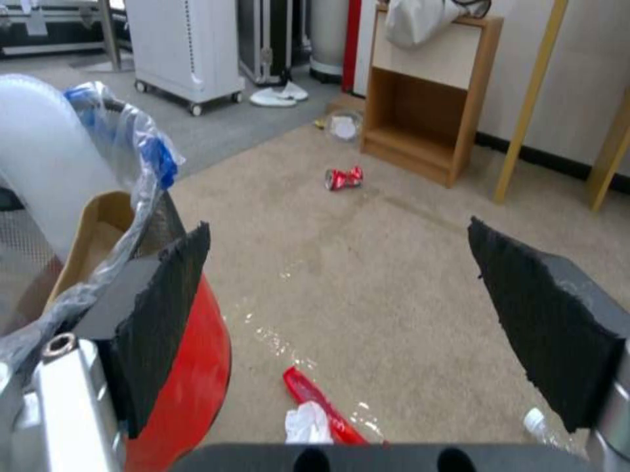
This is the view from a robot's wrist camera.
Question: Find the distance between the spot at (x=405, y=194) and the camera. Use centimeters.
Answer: 116.1 cm

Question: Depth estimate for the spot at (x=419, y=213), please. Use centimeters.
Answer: 107.1 cm

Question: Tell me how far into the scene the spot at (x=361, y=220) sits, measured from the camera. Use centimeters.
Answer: 101.7 cm

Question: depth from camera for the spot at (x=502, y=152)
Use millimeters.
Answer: 1503 mm

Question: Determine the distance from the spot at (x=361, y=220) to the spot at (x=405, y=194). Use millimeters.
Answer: 245 mm

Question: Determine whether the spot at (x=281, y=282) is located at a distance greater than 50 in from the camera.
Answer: No

